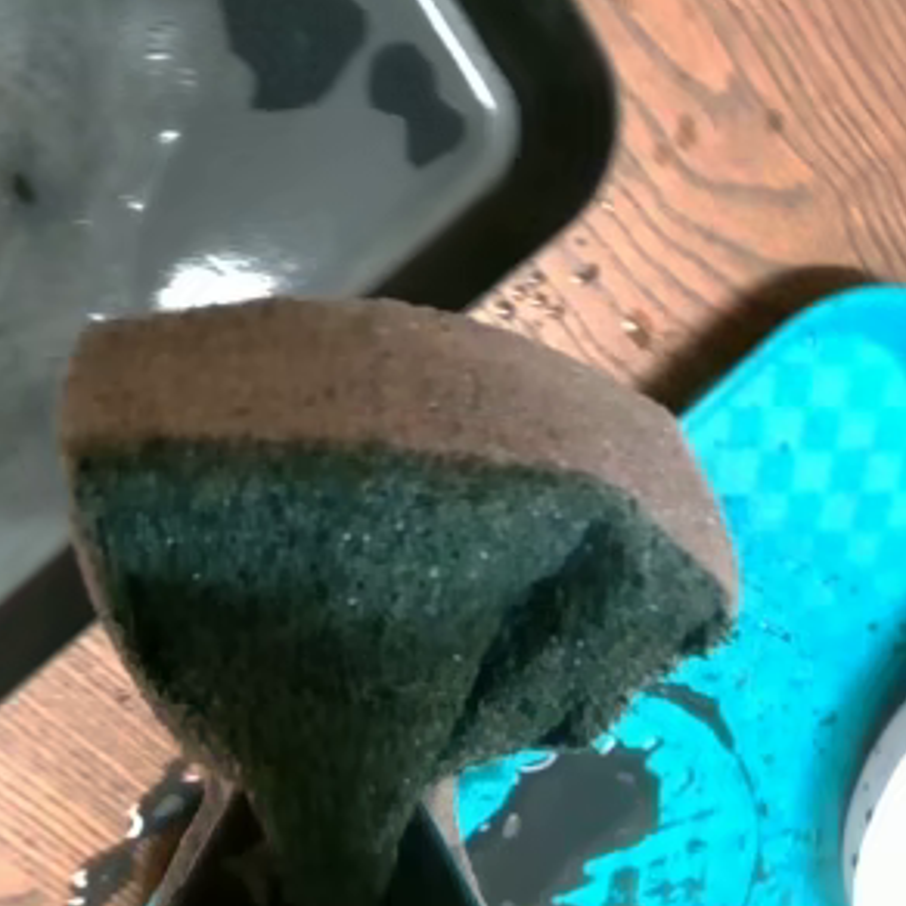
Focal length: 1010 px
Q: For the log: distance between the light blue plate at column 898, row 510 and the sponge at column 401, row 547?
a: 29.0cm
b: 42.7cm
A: a
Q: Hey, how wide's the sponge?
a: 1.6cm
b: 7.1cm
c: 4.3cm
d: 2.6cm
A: c
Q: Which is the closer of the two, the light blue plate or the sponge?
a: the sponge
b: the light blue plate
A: a
